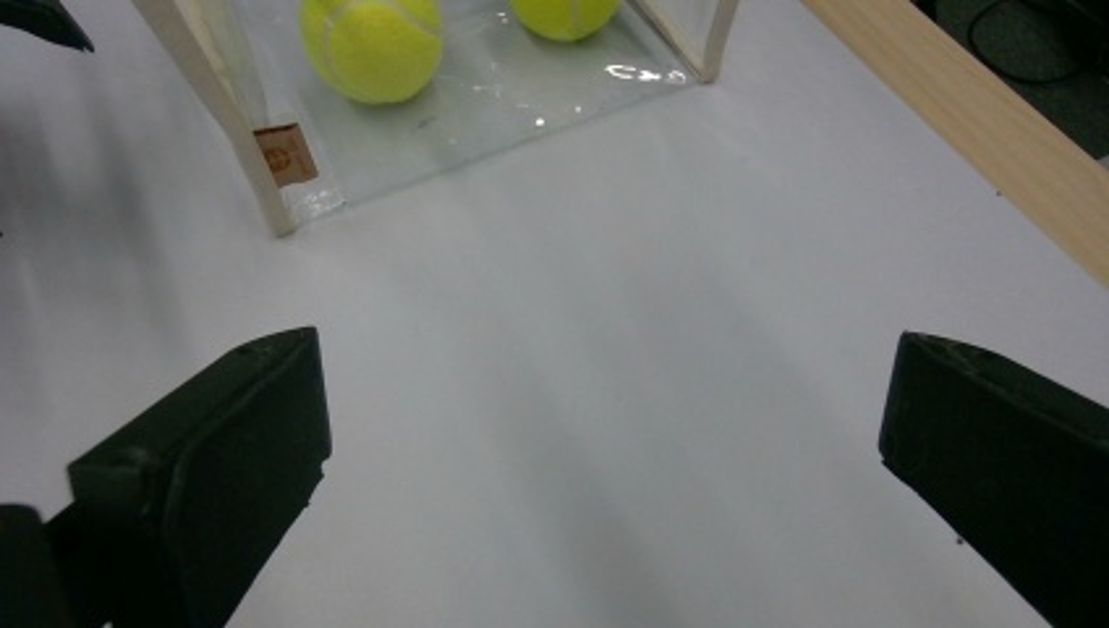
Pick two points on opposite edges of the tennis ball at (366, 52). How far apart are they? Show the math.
True span ≈ 6.2 cm
Opposite edges: (307, 52), (440, 52)
Span in the image = 440 - 307 = 133 px
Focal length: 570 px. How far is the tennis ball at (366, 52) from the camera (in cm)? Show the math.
Distance = focal length × true span / span in the image = 570 × 6.2 / 133 = 26.6 cm
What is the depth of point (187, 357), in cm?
24.0
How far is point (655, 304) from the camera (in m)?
0.259
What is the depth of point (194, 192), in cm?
27.6
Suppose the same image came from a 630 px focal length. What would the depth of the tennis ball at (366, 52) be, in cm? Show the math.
Distance = focal length × true span / span in the image = 630 × 6.2 / 133 = 29.4 cm
